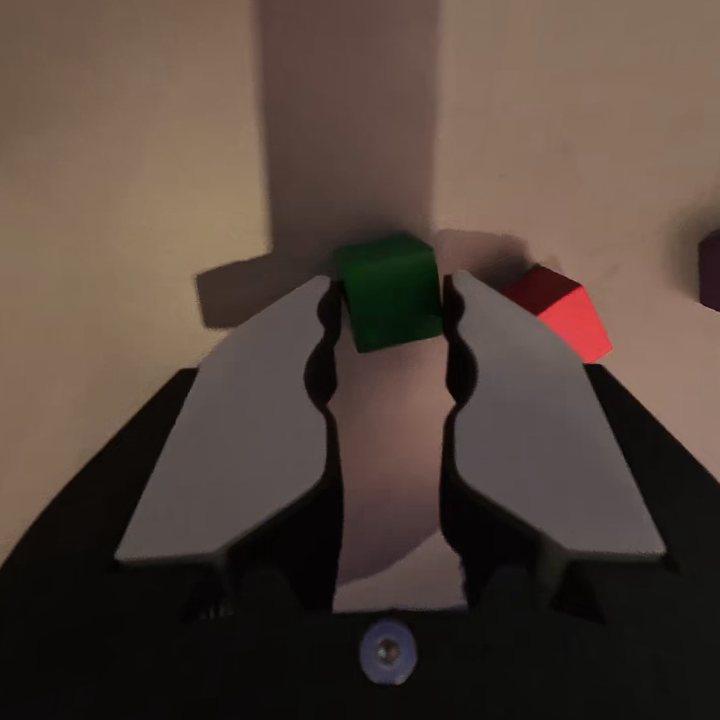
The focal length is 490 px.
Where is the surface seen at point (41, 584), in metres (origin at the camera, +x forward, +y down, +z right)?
(0.067, 0.027, -0.038)

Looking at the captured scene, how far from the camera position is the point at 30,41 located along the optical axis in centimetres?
11.5

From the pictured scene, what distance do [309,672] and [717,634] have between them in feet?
0.148

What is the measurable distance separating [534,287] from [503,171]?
0.122ft

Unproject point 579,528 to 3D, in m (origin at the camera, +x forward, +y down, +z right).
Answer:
(0.067, 0.022, 0.030)

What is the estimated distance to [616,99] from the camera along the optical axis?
5.46 inches

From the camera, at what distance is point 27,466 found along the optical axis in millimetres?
160

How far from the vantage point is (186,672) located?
0.177ft

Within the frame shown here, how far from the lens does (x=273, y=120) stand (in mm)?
129

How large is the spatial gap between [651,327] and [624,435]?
0.387 feet

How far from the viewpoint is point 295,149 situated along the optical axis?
13.3 centimetres

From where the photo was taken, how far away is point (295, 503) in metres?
0.072

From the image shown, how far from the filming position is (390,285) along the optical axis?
0.128m

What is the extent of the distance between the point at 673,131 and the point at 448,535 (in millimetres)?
149

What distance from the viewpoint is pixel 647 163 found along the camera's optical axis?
14.8 centimetres

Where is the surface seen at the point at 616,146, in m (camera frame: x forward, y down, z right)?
(0.145, -0.069, 0.083)
